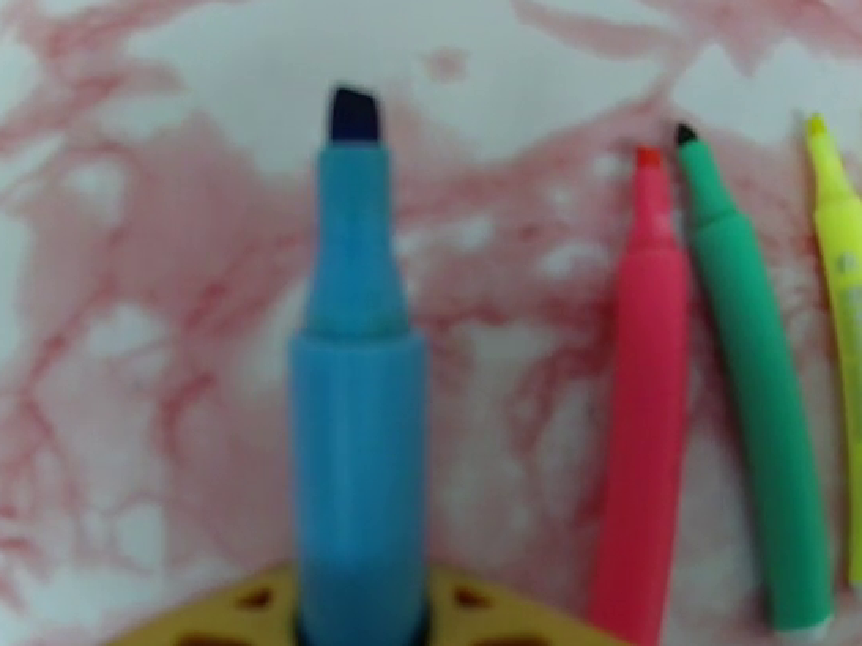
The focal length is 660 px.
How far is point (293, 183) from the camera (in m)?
0.14
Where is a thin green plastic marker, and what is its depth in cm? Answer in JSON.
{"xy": [787, 497], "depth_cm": 10.9}
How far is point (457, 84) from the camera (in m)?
0.15
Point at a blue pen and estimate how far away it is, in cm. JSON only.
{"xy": [358, 353], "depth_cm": 6.4}
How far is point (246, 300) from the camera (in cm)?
13.2
